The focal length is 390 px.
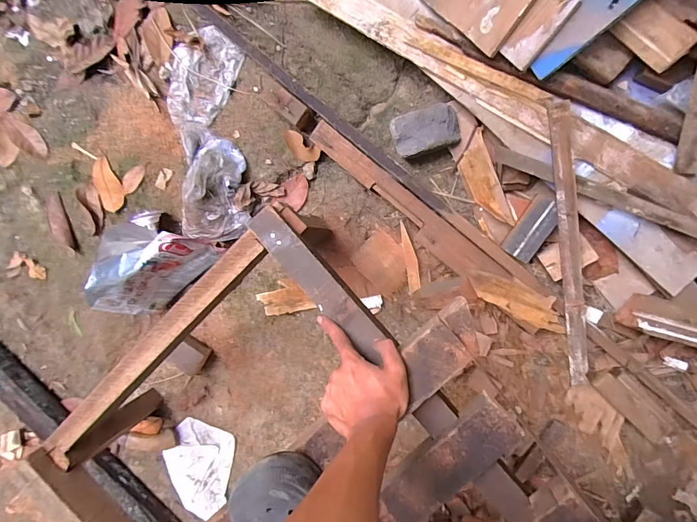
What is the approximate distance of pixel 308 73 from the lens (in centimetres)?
78.0

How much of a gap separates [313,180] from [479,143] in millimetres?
327

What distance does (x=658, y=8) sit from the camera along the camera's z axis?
54.2 centimetres

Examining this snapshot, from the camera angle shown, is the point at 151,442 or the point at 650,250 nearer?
the point at 650,250

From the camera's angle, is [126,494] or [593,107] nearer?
[593,107]

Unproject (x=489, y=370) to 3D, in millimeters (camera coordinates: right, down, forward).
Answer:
(280, 218, 778)

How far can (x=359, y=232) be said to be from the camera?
0.799m

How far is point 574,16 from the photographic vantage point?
0.561m

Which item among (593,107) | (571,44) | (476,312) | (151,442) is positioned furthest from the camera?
(151,442)

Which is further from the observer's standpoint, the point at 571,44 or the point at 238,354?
the point at 238,354

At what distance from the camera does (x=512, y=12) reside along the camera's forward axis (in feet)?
1.911

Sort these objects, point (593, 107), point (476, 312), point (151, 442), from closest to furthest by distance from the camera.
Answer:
point (593, 107) < point (476, 312) < point (151, 442)

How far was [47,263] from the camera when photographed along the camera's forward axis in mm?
872

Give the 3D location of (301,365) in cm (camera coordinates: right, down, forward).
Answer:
(-9.8, 21.8, 81.6)

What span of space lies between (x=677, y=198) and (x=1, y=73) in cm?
134.6

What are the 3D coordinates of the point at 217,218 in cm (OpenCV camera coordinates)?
(-27.1, -8.7, 80.8)

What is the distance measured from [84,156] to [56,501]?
2.172 feet

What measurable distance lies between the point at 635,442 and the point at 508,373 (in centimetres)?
27.2

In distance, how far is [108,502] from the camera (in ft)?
2.024

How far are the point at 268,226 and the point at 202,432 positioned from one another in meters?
0.583

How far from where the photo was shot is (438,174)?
76.0 centimetres

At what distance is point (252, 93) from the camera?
2.626 feet

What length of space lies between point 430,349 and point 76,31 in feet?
3.082
